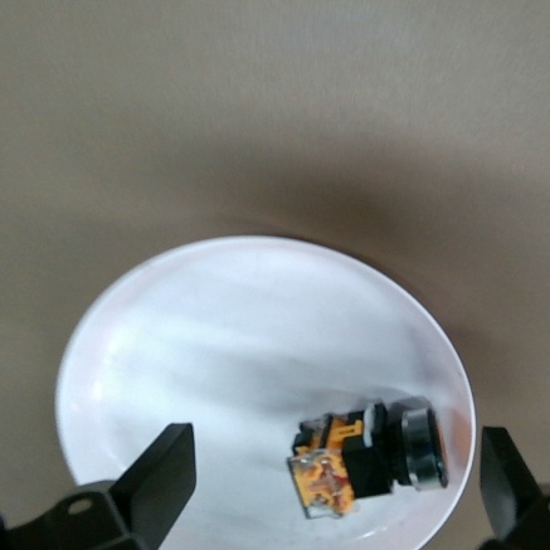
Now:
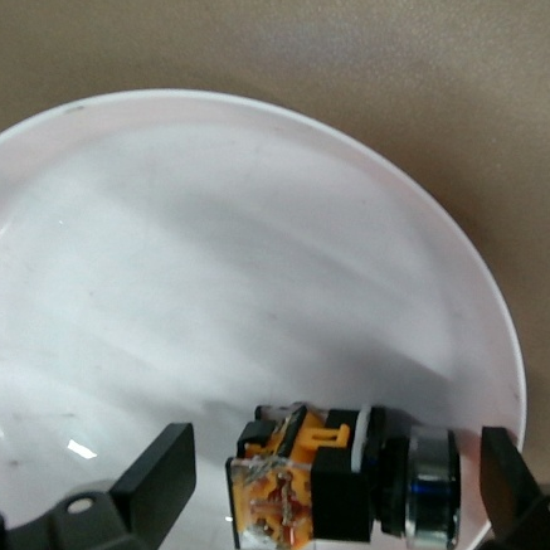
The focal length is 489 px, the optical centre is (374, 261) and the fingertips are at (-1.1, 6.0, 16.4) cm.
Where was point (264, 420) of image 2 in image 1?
[306, 430]
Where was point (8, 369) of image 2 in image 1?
[129, 436]
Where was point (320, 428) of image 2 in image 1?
[343, 426]
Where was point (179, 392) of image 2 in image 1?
[245, 425]
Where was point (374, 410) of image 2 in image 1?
[376, 407]
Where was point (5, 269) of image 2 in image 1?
[115, 370]
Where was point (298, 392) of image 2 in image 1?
[324, 407]
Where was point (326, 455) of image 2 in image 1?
[349, 441]
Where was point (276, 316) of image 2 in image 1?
[295, 359]
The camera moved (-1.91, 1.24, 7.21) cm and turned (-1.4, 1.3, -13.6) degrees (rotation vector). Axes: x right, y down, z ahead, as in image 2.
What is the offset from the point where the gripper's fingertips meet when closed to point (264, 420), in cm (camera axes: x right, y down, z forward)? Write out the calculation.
In image 1: (306, 430)
Lens distortion: small, but the shift is too small to rely on once the turn is undone
Estimated depth ≈ 14.8 cm
Right of the camera = (x − centre x) × depth ÷ focal length = (264 − 374) × 14.8 ÷ 489 = -3.3 cm
Down from the camera = (y − centre y) × depth ÷ focal length = (420 − 261) × 14.8 ÷ 489 = 4.8 cm
Offset = (right, down, depth) − fingertips = (-3.3, 4.8, 14.8) − (-1.1, 6.0, 16.4) = (-2.2, -1.2, -1.6) cm
Between the fingers? maybe
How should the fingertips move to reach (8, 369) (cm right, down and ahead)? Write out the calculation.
In image 1: (129, 436)
Lens distortion: small
Without the rotation = (129, 436) rotated by (1.4, -1.3, 13.6) degrees = (84, 361)
Disparity in x = 84 − 8 = 76 px
Pixels from centre = 84 − 374 = -290 px
Depth = (focal length × move right − pixels from centre × move ahead) ÷ disparity = (489 × (-1.91) − (-290) × 7.21) ÷ 76 = (-933.99 − (-2090.9)) ÷ 76 = 1156.91 ÷ 76 = 15.2 cm
Right of the camera = (x − centre x) × depth ÷ focal length = (8 − 374) × 15.2 ÷ 489 = -11.4 cm
Down from the camera = (y − centre y) × depth ÷ focal length = (369 − 261) × 15.2 ÷ 489 = 3.4 cm
Offset = (right, down, depth) − fingertips = (-11.4, 3.4, 15.2) − (-1.1, 6.0, 16.4) = (-10.3, -2.6, -1.2) cm
Between the fingers? no
